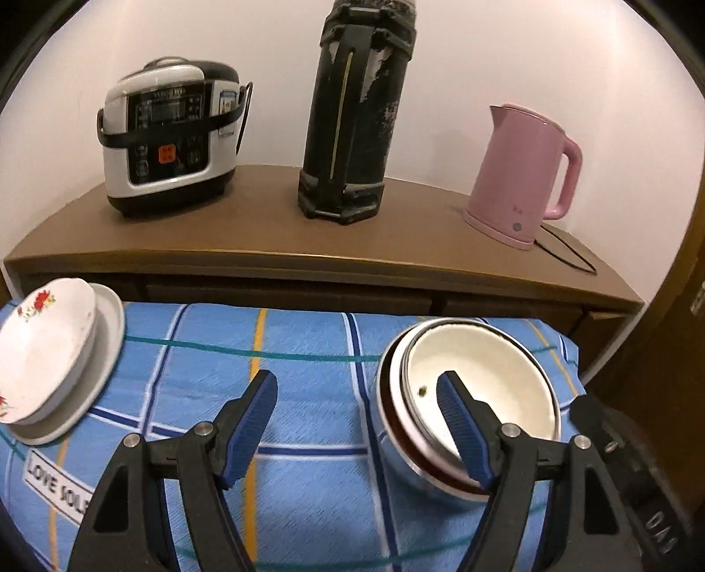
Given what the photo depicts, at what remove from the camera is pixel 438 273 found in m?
0.274

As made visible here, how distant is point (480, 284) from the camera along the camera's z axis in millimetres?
290

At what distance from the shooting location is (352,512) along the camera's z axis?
0.412 feet

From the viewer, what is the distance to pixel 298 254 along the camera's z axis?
24.3cm

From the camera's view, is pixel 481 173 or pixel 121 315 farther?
pixel 481 173

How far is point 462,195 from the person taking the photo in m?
0.604

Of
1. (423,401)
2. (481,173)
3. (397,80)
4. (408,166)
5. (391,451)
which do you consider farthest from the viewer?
(408,166)

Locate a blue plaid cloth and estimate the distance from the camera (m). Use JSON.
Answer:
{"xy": [308, 352], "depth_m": 0.214}

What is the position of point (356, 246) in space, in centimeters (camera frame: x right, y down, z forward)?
(0.2, -5.8, 27.3)

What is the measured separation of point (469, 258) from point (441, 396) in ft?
0.793

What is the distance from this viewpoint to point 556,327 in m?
0.379

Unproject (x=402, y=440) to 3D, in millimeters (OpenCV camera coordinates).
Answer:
(22, 62, 110)

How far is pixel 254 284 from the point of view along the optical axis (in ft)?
0.844

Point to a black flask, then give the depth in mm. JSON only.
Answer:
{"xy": [357, 110], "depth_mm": 226}

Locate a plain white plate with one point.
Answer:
[110,330]

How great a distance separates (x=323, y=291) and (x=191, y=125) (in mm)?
252

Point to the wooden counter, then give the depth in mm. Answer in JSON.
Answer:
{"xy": [273, 232], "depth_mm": 270}

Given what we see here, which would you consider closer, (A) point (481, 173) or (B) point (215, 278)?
(B) point (215, 278)

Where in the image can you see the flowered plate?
(44, 352)

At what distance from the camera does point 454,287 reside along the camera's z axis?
11.35 inches

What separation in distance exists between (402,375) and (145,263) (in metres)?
0.266

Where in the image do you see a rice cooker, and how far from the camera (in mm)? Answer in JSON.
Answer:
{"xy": [169, 141], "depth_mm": 211}

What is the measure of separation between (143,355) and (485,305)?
0.371 meters
